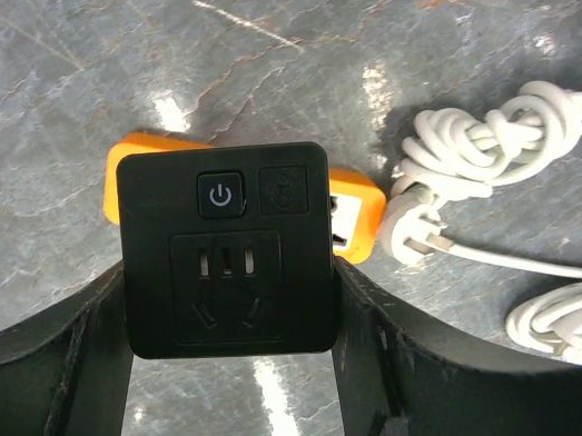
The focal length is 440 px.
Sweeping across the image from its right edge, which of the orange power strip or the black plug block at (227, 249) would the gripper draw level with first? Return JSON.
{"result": "the orange power strip"}
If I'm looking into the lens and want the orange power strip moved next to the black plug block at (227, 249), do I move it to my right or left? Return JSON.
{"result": "right"}
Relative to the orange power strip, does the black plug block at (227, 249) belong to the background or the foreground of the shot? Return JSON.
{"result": "the foreground"}
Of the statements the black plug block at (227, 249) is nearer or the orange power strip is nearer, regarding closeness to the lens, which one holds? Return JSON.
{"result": "the black plug block is nearer"}
